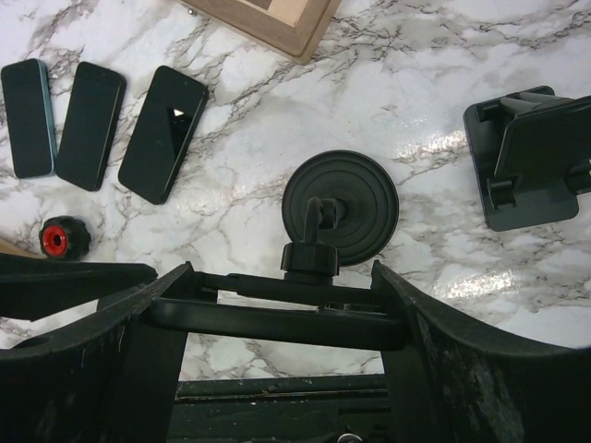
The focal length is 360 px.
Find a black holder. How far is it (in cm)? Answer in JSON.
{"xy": [531, 170], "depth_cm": 25.5}
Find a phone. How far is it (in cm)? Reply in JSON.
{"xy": [278, 325], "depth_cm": 9.2}
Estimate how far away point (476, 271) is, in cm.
33.1
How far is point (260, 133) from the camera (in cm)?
38.2
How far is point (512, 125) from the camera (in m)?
0.212
